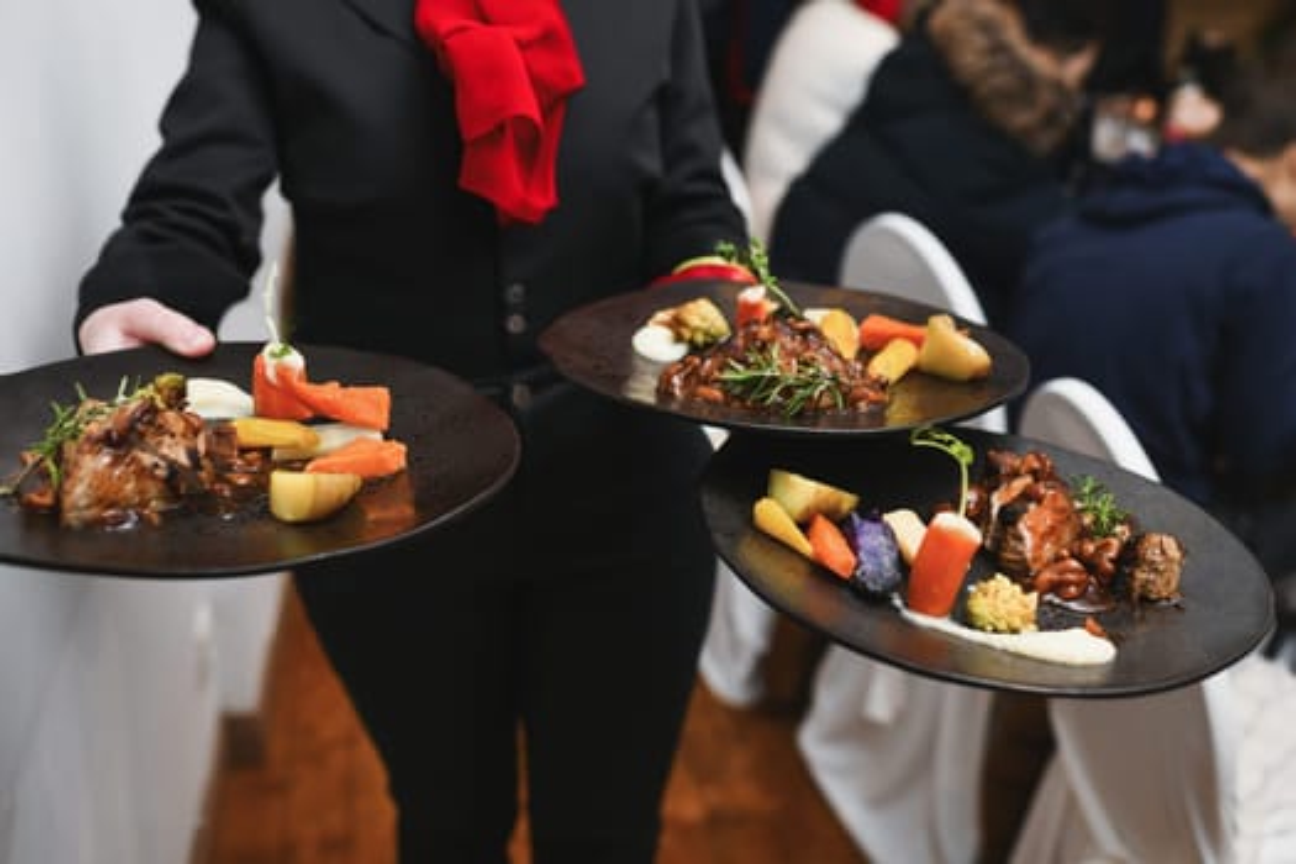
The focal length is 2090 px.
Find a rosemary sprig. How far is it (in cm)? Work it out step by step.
Position in the image: (781, 381)
Opposite edges: (722, 371), (845, 393)
Size in the image = √((845 - 722)² + (393 - 371)²) = 125 px
Physical size ≈ 7.6 cm
Depth = focal length × physical size / size in the image = 2090 × 7.6 / 125 = 127.1 cm
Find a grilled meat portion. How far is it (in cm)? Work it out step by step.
Position in the image: (773, 371)
Opposite edges: (665, 369), (884, 383)
Size in the image = √((884 - 665)² + (383 - 369)²) = 219 px
Physical size ≈ 13.5 cm
Depth = focal length × physical size / size in the image = 2090 × 13.5 / 219 = 128.8 cm
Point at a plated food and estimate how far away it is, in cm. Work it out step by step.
Position in the image: (949, 640)
Opposite edges: (707, 507), (1265, 630)
Size in the image = √((1265 - 707)² + (630 - 507)²) = 571 px
Physical size ≈ 32.0 cm
Depth = focal length × physical size / size in the image = 2090 × 32.0 / 571 = 117.1 cm
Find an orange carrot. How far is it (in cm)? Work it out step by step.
Position in the image: (346, 403)
Opposite edges: (290, 386), (388, 413)
Size in the image = √((388 - 290)² + (413 - 386)²) = 102 px
Physical size ≈ 5.9 cm
Depth = focal length × physical size / size in the image = 2090 × 5.9 / 102 = 120.9 cm
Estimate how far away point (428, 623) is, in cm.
147.1
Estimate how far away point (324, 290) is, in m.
1.407
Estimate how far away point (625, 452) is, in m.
1.474
